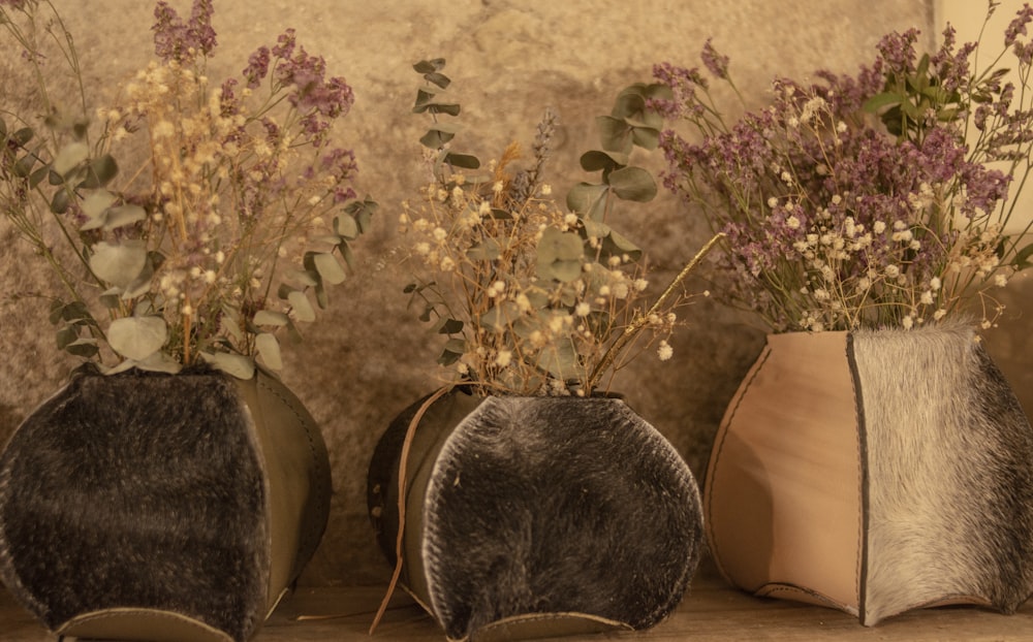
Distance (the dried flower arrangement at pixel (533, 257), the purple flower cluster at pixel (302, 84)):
6.0 inches
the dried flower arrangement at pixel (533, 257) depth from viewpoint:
25.5 inches
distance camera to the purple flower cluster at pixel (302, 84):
24.2 inches
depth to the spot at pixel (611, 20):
32.1 inches
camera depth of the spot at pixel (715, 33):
32.7 inches
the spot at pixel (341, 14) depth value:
30.6 inches
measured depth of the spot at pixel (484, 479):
22.7 inches
